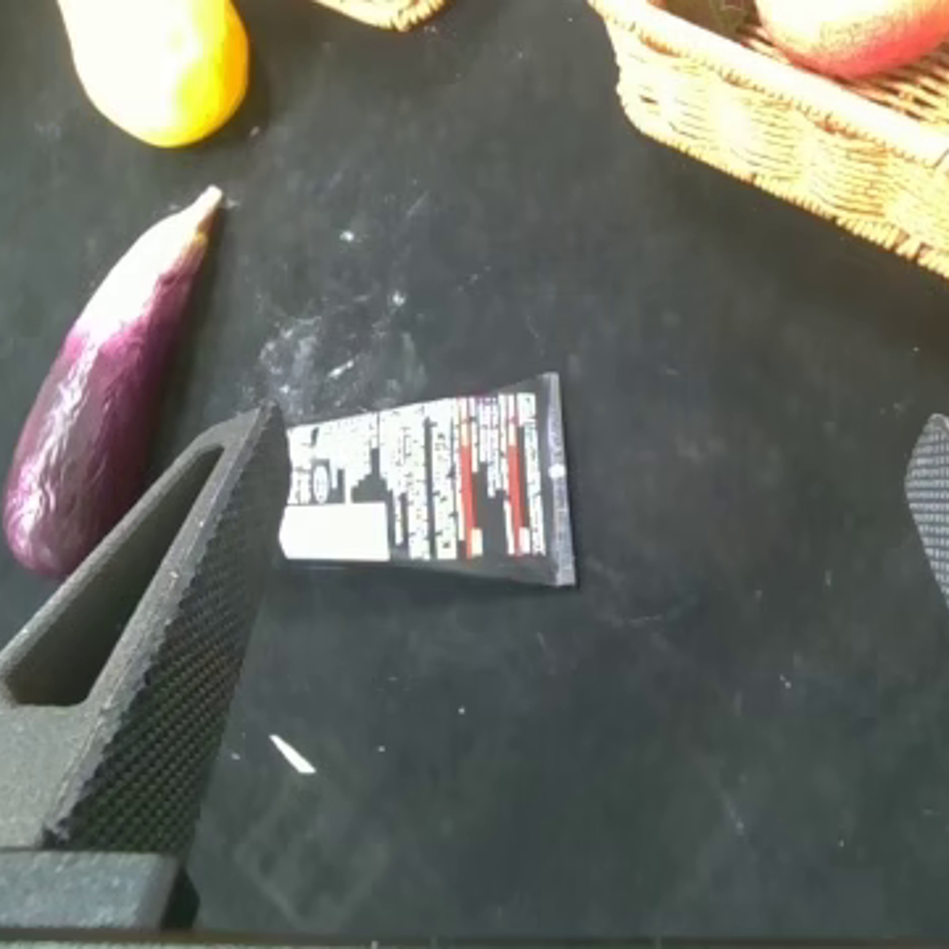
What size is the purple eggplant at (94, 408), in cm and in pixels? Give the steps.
Actual size ≈ 14.4 cm
Edges: (50, 576), (141, 237)
Size in pixels = √((141 − 50)² + (576 − 237)²) = 351 px
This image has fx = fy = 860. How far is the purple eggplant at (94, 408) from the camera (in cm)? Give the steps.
Depth = focal length × actual size ÷ size in pixels = 860 × 14.4 ÷ 351 = 35.3 cm
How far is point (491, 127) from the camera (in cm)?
34.2
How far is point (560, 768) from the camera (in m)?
0.288
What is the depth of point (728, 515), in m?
0.287
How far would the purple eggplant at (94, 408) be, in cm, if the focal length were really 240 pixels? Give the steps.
Depth = focal length × actual size ÷ size in pixels = 240 × 14.4 ÷ 351 = 9.8 cm
